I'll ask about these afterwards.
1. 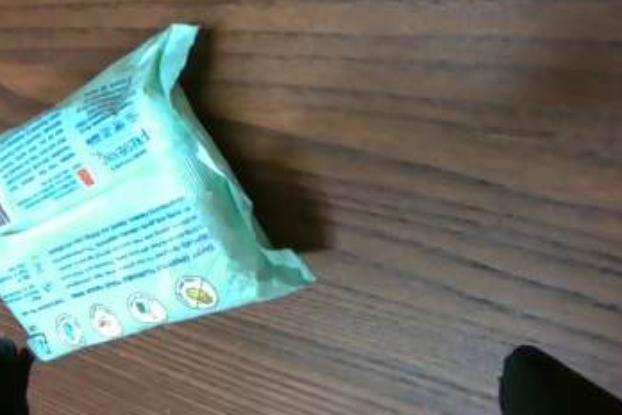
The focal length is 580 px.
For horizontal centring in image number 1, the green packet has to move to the right.
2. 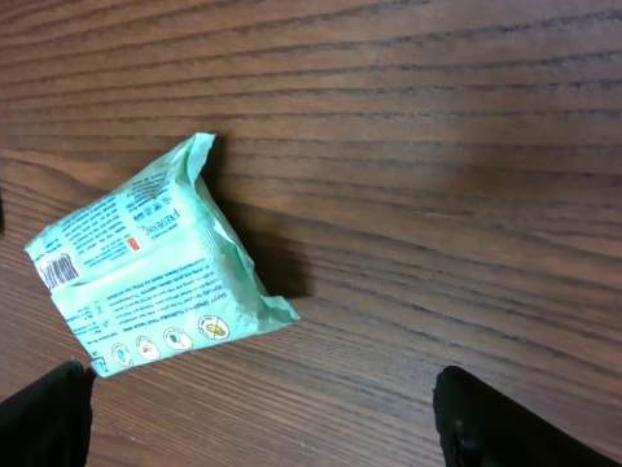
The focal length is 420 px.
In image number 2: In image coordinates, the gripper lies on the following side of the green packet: right.
